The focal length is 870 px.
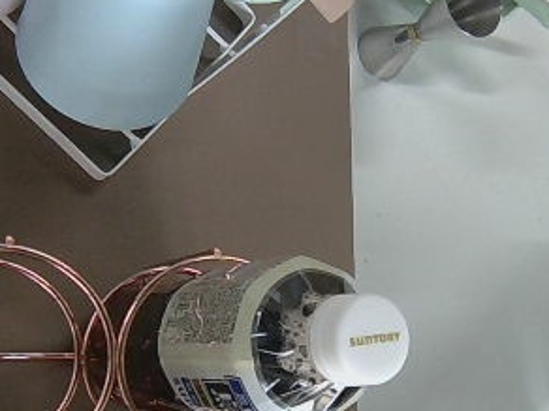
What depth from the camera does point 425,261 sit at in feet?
2.208

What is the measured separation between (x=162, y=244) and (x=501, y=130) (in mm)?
359

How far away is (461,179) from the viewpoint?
70.0 cm

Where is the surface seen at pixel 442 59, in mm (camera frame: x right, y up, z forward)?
(135, 117, 707)

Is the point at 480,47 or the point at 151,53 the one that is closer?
the point at 151,53

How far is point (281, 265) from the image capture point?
319 mm

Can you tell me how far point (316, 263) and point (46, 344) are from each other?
7.32 inches

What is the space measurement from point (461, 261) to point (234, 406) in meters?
0.403

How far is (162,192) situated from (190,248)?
3.4 centimetres

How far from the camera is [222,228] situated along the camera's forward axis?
0.496 meters

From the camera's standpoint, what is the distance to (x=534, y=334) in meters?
0.710

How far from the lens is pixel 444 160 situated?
0.695 m

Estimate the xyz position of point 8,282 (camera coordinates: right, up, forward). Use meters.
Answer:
(-0.132, -0.039, 0.444)

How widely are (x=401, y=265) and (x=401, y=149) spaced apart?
9.0 cm

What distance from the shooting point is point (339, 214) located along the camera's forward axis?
52.8 cm

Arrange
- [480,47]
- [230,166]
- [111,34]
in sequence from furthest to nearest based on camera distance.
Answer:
[480,47]
[230,166]
[111,34]

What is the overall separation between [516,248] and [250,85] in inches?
12.15

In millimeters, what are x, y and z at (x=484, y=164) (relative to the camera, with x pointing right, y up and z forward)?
(171, 34, 712)

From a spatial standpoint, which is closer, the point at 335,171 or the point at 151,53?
the point at 151,53

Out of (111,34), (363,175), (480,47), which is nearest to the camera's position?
(111,34)

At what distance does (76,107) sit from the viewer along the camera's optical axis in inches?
14.78

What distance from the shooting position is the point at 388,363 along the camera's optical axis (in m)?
0.285

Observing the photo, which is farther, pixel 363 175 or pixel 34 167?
pixel 363 175
